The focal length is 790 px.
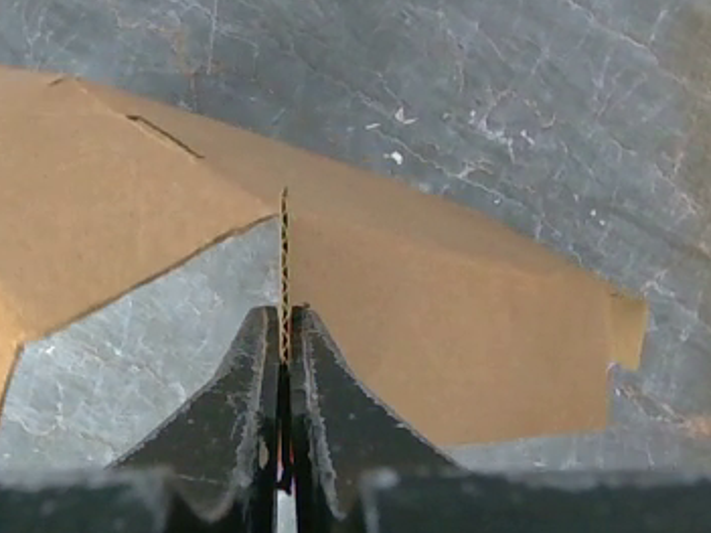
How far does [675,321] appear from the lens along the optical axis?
468mm

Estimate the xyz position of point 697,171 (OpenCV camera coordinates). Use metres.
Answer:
(0.197, -0.055, 0.470)

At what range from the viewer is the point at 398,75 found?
1.527 feet

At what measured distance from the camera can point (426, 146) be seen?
46.6 centimetres

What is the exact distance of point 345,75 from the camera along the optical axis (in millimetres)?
465

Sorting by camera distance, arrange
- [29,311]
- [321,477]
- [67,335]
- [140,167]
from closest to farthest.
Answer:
1. [321,477]
2. [29,311]
3. [140,167]
4. [67,335]

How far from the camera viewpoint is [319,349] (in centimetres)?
11.9

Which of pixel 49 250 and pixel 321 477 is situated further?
pixel 49 250

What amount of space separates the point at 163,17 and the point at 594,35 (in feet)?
0.840

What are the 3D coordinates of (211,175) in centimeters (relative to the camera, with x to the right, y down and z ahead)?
(-3.0, -1.9, 16.3)

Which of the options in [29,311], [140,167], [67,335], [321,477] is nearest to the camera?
[321,477]

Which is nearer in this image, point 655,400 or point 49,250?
point 49,250

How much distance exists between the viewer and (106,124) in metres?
0.179

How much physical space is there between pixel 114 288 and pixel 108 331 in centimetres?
34.3

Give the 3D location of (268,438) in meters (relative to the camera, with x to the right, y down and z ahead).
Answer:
(-0.010, 0.019, 0.087)

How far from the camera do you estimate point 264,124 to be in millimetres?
463

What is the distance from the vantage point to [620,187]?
1.537 ft

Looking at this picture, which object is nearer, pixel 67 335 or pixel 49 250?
pixel 49 250

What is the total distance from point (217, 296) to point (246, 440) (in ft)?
1.250

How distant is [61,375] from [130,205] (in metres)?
0.340

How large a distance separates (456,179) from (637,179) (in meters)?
0.104

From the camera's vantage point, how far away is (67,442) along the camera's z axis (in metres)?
0.459

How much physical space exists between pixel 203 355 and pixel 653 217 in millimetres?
272
